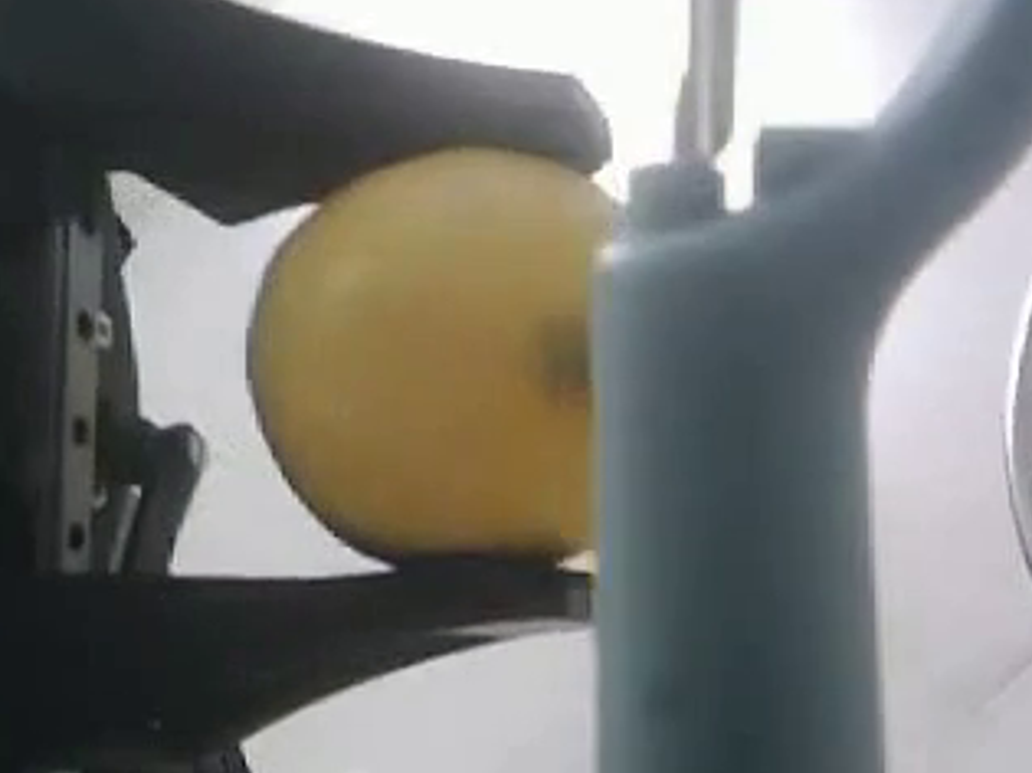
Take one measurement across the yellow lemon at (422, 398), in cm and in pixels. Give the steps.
Physical size ~ 5.0 cm
Endpoints: (412, 553), (440, 154)
Apparent size = sqrt((440 - 412)**2 + (553 - 154)**2) = 400 px
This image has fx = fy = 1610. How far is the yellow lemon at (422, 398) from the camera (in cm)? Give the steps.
Depth = focal length * physical size / apparent size = 1610 * 5.0 / 400 = 20.1 cm
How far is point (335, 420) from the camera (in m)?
0.20
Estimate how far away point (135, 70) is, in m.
0.21
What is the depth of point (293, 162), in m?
0.22
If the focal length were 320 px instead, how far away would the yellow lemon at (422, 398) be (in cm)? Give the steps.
Depth = focal length * physical size / apparent size = 320 * 5.0 / 400 = 4.0 cm
